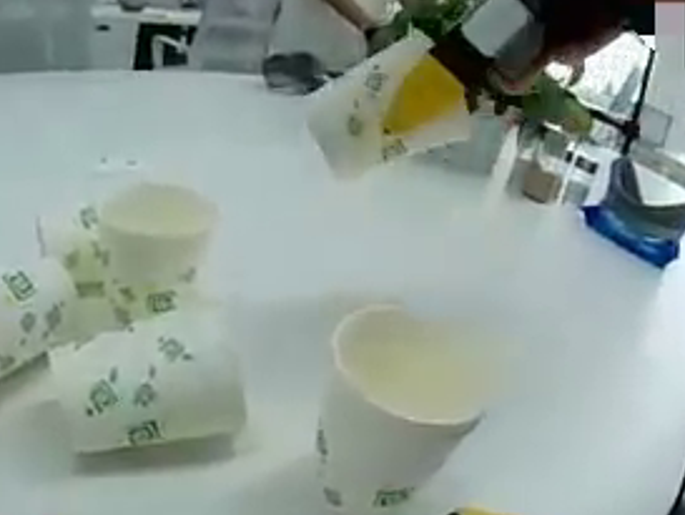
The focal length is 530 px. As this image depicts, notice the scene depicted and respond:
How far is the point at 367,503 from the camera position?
0.230m

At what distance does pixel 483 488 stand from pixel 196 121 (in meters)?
0.679

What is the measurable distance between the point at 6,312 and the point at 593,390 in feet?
1.364

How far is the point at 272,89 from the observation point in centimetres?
113.7

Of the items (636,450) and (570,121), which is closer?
(636,450)

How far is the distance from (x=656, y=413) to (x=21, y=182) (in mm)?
639

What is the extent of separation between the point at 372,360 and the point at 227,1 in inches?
85.80

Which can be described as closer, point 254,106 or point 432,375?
point 432,375

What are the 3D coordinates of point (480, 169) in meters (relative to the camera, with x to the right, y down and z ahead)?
(0.248, -0.155, 0.918)

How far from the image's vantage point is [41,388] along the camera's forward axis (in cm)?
25.6

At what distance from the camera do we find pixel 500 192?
2.682 feet

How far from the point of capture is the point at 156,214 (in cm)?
30.7

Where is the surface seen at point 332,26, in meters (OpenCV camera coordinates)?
(-0.013, -0.733, 1.585)

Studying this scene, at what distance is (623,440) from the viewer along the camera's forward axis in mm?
340

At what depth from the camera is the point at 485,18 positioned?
248 millimetres

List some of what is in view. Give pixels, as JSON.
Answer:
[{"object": "upright white paper cup", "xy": [387, 408]}]

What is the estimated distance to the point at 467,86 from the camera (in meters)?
0.273

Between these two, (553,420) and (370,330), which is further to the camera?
(553,420)
